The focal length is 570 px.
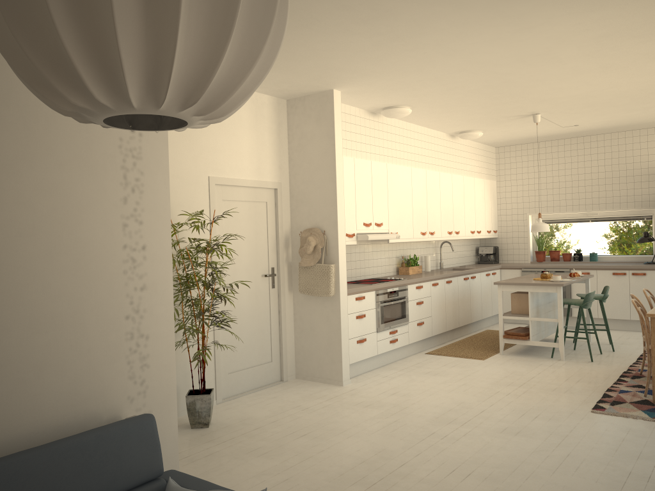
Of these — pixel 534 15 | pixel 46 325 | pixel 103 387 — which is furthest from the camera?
pixel 534 15

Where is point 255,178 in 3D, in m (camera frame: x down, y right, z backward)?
(-0.61, -0.70, -5.50)

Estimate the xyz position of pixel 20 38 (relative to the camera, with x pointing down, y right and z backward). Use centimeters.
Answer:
(-31, -47, -87)

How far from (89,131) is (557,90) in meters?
5.01

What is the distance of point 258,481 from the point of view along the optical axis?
3406mm

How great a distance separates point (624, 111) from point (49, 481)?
7301 millimetres

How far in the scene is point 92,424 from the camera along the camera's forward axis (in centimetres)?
227

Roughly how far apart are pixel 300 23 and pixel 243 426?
9.89ft

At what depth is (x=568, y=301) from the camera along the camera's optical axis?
253 inches

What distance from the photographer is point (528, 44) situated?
14.4ft

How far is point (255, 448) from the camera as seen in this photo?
3953mm

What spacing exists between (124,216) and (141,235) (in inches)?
4.5

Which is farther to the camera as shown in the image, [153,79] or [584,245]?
[584,245]

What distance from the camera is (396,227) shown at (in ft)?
22.8

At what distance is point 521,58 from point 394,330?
318 cm

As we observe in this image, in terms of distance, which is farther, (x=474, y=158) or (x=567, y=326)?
(x=474, y=158)

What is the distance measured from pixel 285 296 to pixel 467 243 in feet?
15.0

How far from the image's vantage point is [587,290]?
7320 millimetres

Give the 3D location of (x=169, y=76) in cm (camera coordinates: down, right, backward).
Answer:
(-26, -25, -90)

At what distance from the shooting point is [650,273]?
7786 mm

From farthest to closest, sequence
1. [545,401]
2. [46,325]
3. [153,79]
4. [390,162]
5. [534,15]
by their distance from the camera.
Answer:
[390,162], [545,401], [534,15], [46,325], [153,79]

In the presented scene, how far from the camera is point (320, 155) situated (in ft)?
18.5

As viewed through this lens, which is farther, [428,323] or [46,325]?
[428,323]
